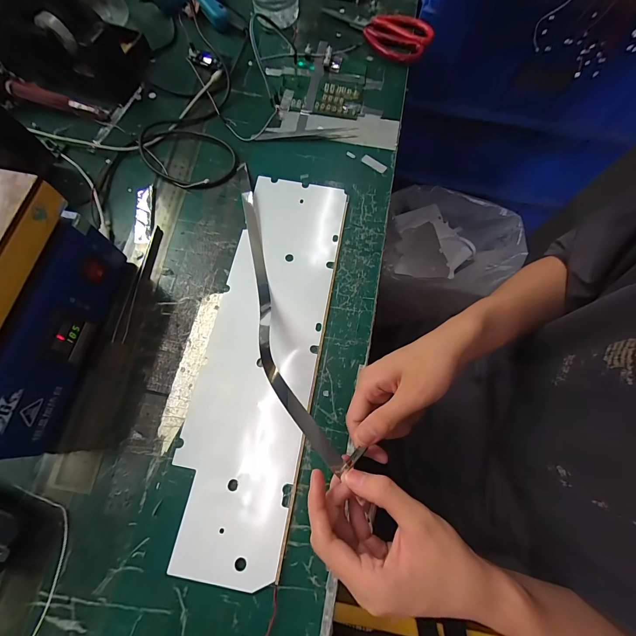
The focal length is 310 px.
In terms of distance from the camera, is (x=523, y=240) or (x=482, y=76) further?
(x=523, y=240)

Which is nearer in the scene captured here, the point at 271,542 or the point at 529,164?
the point at 271,542

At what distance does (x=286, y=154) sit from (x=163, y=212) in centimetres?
17.7

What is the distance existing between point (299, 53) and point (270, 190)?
0.250m

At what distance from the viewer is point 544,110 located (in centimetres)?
62.8

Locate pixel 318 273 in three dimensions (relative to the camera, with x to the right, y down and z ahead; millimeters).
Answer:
(1, -53, 369)

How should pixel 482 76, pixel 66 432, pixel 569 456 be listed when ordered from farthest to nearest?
pixel 482 76 → pixel 66 432 → pixel 569 456

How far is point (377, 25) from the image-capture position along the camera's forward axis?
0.494 m

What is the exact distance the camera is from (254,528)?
0.282 meters

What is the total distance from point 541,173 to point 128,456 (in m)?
0.975

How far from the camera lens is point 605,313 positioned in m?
0.272

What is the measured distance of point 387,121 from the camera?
441 millimetres

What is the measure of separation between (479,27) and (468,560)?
703 millimetres

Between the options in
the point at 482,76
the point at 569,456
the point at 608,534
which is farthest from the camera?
the point at 482,76

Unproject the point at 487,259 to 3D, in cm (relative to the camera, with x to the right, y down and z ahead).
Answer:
(41.4, -14.4, 76.5)

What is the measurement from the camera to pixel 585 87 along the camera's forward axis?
0.572 meters

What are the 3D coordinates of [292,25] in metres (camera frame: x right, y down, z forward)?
(-0.040, -0.470, 0.503)

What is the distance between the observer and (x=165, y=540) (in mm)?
278

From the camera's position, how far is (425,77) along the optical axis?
0.583 metres

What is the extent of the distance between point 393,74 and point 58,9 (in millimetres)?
454

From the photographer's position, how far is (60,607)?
0.263 meters

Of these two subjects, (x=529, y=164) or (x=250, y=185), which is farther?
(x=529, y=164)

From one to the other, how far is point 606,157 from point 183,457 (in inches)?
38.57
